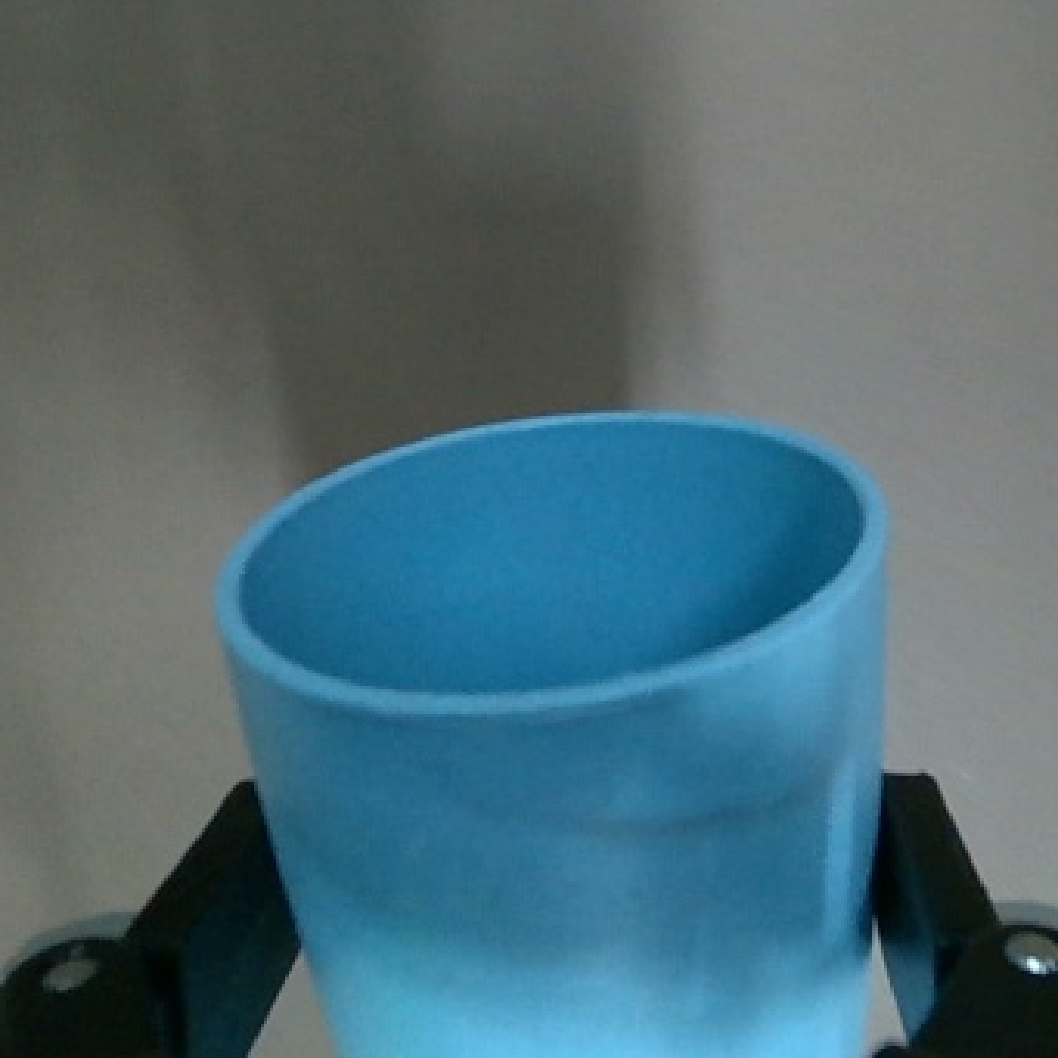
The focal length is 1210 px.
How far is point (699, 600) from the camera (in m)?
0.176
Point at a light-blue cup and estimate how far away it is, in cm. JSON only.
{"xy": [560, 659], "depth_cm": 18.1}
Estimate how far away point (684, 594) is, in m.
0.177
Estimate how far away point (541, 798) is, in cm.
11.6
